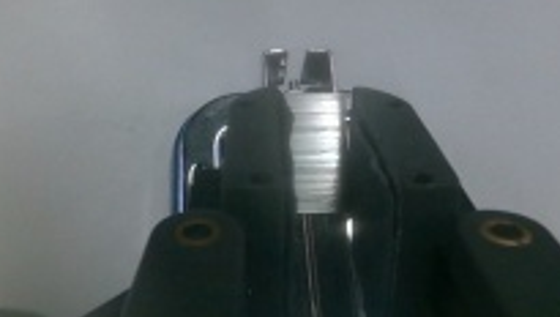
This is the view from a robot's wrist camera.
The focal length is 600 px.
What's the z-distance of the spot at (353, 260) from the camera? Roughly is fine. Answer: That's 93 mm.
Estimate depth: the silvery ridged strip near (315, 148). Roughly is fine. Answer: I'd say 96 mm.
Which is nearest the camera out of the spot at (23, 244) and the spot at (285, 34)? Answer: The spot at (23, 244) is nearer the lens.
How far back from the lens is the spot at (525, 209)? Roughly is fine. Answer: 156 mm from the camera.
Looking at this photo, is the spot at (531, 129) or the spot at (228, 247) farther from where the picture was taken? Answer: The more distant is the spot at (531, 129).
